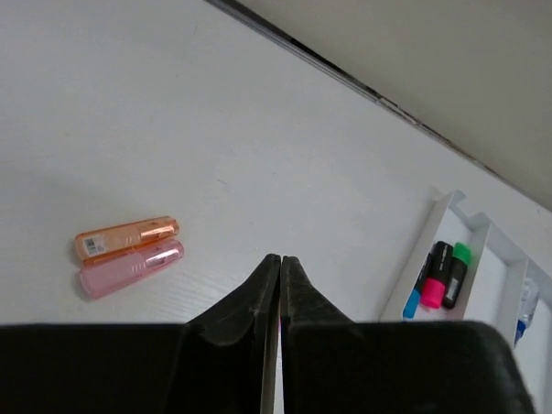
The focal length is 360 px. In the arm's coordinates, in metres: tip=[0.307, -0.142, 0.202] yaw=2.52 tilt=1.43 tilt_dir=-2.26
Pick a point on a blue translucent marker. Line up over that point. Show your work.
Blue translucent marker: at (412, 304)
Where the gripper would land: (181, 346)
Error right in the picture ≈ 0.249 m
Error up in the picture ≈ 0.066 m
Picture right, in the arm's axes = (cos(yaw), sin(yaw)) = (cos(2.52), sin(2.52)) = (-0.813, 0.582)
Picture up, in the arm's axes = (-sin(yaw), cos(yaw)) = (-0.582, -0.813)
Move = error right · picture right + error up · picture up = 0.249 · (-0.813, 0.582) + 0.066 · (-0.582, -0.813) = (-0.241, 0.091) m
New position = tip + move = (0.307, -0.142) + (-0.241, 0.091) = (0.066, -0.051) m
Distance to move = √((-0.241)² + 0.091²) = 0.258 m
Lined up before the move (within 0.02 m)? 0.258 ≥ 0.02, so no
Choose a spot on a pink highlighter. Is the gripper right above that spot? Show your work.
Pink highlighter: at (104, 277)
Where the gripper would land: (181, 346)
Error right in the picture ≈ -0.070 m
Error up in the picture ≈ 0.045 m
Picture right, in the arm's axes = (cos(yaw), sin(yaw)) = (cos(2.52), sin(2.52)) = (-0.813, 0.582)
Picture up, in the arm's axes = (-sin(yaw), cos(yaw)) = (-0.582, -0.813)
Move = error right · picture right + error up · picture up = -0.070 · (-0.813, 0.582) + 0.045 · (-0.582, -0.813) = (0.031, -0.077) m
New position = tip + move = (0.307, -0.142) + (0.031, -0.077) = (0.338, -0.219) m
Distance to move = √(0.031² + (-0.077)²) = 0.083 m
Lined up (within 0.02 m)? 0.083 ≥ 0.02, so no
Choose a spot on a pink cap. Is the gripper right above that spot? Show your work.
Pink cap: at (432, 293)
Where the gripper would land: (181, 346)
Error right in the picture ≈ 0.284 m
Error up in the picture ≈ 0.084 m
Picture right, in the arm's axes = (cos(yaw), sin(yaw)) = (cos(2.52), sin(2.52)) = (-0.813, 0.582)
Picture up, in the arm's axes = (-sin(yaw), cos(yaw)) = (-0.582, -0.813)
Move = error right · picture right + error up · picture up = 0.284 · (-0.813, 0.582) + 0.084 · (-0.582, -0.813) = (-0.280, 0.097) m
New position = tip + move = (0.307, -0.142) + (-0.280, 0.097) = (0.027, -0.045) m
Distance to move = √((-0.280)² + 0.097²) = 0.296 m
Lined up (within 0.02 m)? 0.296 ≥ 0.02, so no
